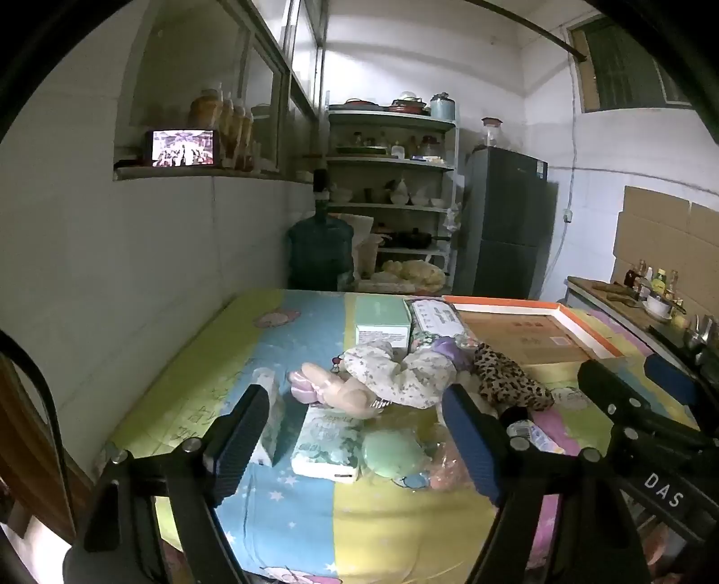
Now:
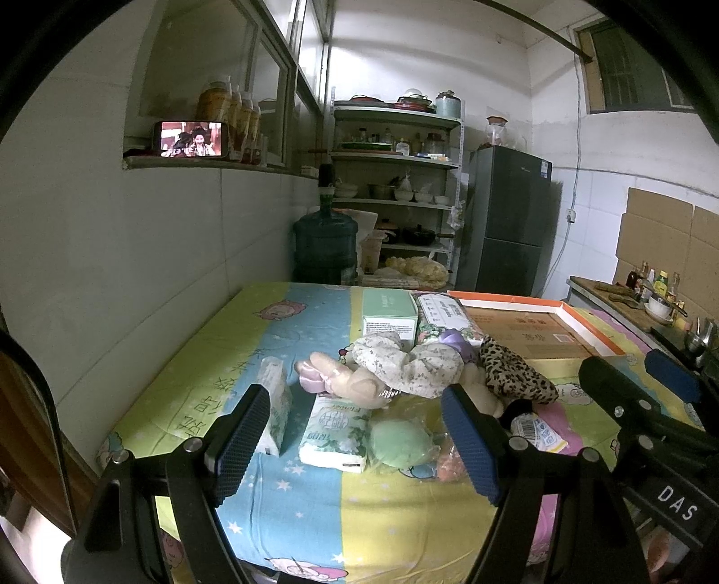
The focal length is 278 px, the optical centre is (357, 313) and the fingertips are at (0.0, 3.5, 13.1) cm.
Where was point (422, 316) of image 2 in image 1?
[415, 323]
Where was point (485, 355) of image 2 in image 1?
[479, 362]
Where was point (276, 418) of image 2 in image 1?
[267, 430]
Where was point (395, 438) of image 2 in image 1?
[387, 448]
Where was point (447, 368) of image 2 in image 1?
[439, 377]
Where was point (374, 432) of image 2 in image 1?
[366, 442]
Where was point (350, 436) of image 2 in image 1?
[341, 447]
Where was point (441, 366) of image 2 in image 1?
[433, 376]
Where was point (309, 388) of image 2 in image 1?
[301, 399]
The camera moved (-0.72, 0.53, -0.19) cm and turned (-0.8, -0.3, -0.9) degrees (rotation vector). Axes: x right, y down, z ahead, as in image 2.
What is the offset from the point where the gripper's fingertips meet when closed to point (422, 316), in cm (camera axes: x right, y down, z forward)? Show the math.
In image 1: (415, 323)
Lens distortion: small
With the camera's turn undone = (415, 323) rotated by (0.8, 0.3, 0.9) degrees = (416, 320)
Disparity in x = 416 - 422 = -6 px, too small to triangulate
Depth by eye ≈ 34.2 cm
Right of the camera ≈ 8.2 cm
Down from the camera ≈ 0.4 cm
From the fingertips = (right, down, depth) - fingertips = (8.2, 0.4, 34.2) - (0.0, 3.5, 13.1) = (8.2, -3.1, 21.1) cm
Is that point where the fingertips would close? no
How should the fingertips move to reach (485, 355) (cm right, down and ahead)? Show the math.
In image 1: (479, 362)
Lens distortion: small
With the camera's turn undone = (479, 362) rotated by (0.8, 0.3, 0.9) degrees = (480, 360)
Disparity in x = 480 - 485 = -5 px, too small to triangulate
Depth by eye ≈ 26.2 cm
Right of the camera ≈ 13.2 cm
Down from the camera ≈ 4.4 cm
From the fingertips = (right, down, depth) - fingertips = (13.2, 4.4, 26.2) - (0.0, 3.5, 13.1) = (13.2, 0.9, 13.1) cm
Is that point where the fingertips would close? no
